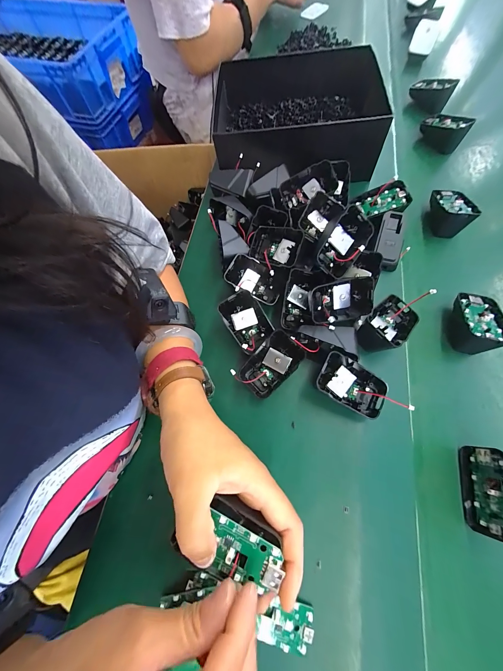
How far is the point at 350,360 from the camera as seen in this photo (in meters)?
0.253

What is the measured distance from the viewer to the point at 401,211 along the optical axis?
0.311 metres

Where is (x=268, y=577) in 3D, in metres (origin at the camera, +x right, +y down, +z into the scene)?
(0.010, 0.148, 0.155)

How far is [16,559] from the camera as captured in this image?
16.3 cm

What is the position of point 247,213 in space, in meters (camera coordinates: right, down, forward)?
(-0.006, -0.164, 0.331)

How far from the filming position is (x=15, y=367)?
0.128 metres

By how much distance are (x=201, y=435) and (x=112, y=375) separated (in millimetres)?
77

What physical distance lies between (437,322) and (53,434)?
37.8 centimetres

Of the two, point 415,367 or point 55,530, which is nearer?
point 55,530

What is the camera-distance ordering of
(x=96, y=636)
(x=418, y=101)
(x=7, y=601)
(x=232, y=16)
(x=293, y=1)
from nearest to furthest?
1. (x=96, y=636)
2. (x=7, y=601)
3. (x=418, y=101)
4. (x=232, y=16)
5. (x=293, y=1)

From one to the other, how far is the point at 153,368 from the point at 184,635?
0.162 m

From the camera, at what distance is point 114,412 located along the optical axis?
186 millimetres

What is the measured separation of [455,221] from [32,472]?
0.490 m

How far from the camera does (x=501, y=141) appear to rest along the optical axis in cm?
85.7

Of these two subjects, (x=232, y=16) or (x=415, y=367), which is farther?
(x=232, y=16)

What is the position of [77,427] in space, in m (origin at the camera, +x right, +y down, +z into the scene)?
(-0.113, 0.060, 0.165)

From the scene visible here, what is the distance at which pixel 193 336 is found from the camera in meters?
0.256

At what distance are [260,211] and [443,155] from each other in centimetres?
33.2

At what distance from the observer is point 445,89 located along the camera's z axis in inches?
16.20

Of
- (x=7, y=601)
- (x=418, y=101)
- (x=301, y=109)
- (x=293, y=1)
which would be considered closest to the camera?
(x=7, y=601)

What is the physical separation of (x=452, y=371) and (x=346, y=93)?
0.458m

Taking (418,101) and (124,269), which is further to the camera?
(418,101)

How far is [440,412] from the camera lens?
0.895ft
